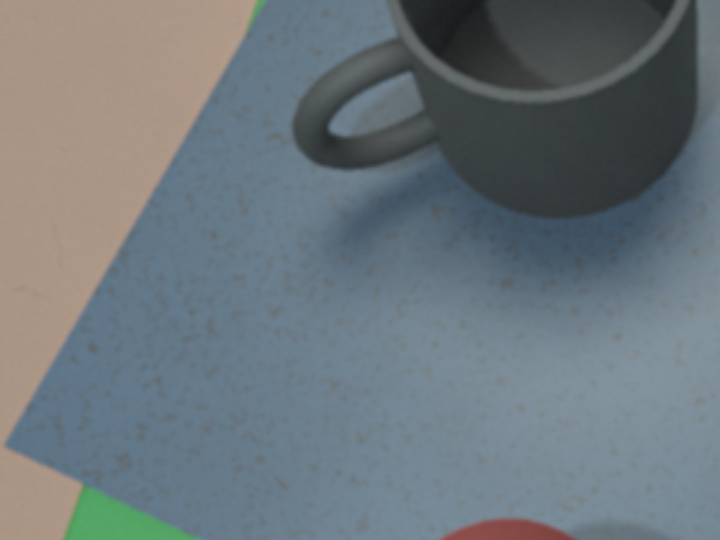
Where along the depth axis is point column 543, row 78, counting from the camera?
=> roughly 51.6 centimeters
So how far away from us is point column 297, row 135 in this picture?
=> roughly 46.9 centimeters
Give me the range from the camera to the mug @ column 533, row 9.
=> roughly 52.5 centimeters
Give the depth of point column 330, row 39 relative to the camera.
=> roughly 53.8 centimeters
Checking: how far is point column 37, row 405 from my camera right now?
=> roughly 51.6 centimeters
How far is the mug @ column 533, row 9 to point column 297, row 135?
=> roughly 9.9 centimeters
